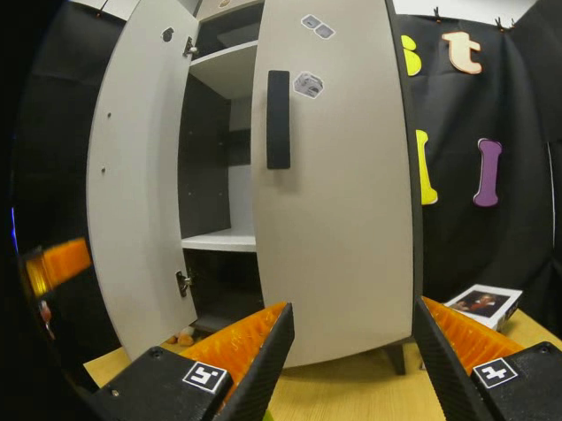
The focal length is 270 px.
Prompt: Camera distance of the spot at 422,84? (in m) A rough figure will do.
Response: 0.73 m

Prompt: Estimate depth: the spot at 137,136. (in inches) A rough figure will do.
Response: 18 in

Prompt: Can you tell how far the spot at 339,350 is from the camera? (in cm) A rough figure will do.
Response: 32 cm

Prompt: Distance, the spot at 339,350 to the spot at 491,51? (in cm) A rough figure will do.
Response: 125 cm

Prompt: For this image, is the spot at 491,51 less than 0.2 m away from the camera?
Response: no

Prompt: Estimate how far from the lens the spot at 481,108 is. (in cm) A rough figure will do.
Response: 68 cm

